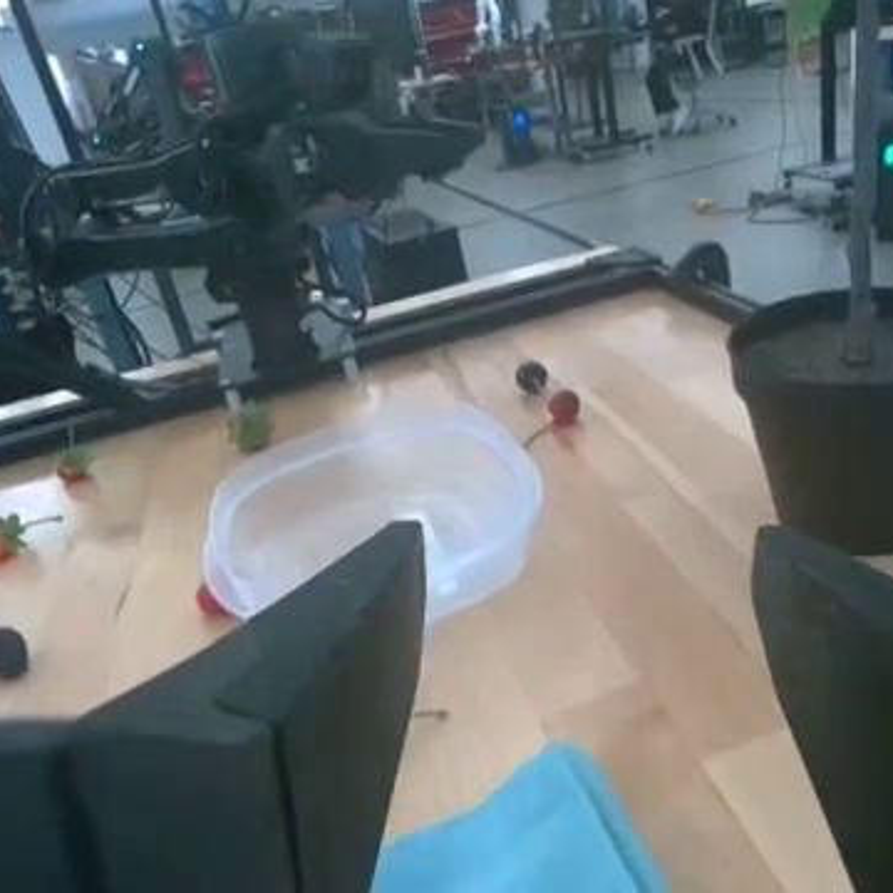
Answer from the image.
**Question:** Would a 110 mm advance of the TCP along its approach vector fall short of the dark pot near 864,435?
**Answer:** Yes

**Question:** How far do the fingertips need to slide left or right to match up with the dark pot near 864,435? Answer in a sentence.
**Answer:** It comes to 137 mm right.

